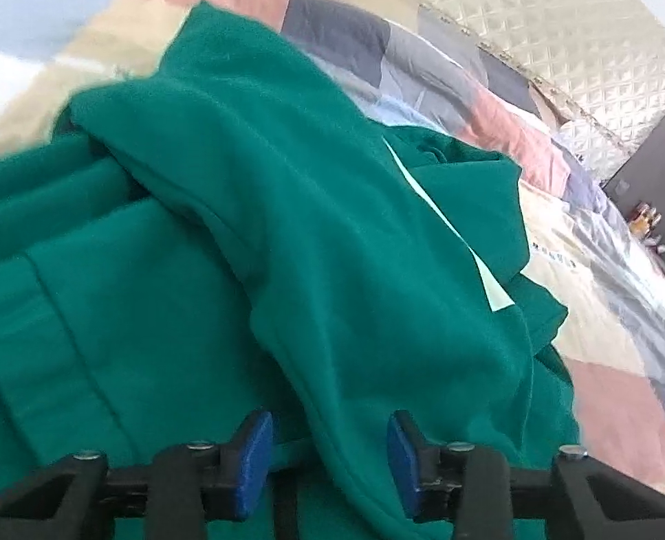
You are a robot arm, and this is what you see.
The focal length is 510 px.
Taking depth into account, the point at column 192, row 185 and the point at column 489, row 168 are 34.0cm apart.
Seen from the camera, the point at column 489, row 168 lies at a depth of 50.6cm.
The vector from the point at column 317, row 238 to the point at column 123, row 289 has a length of 9.6cm.
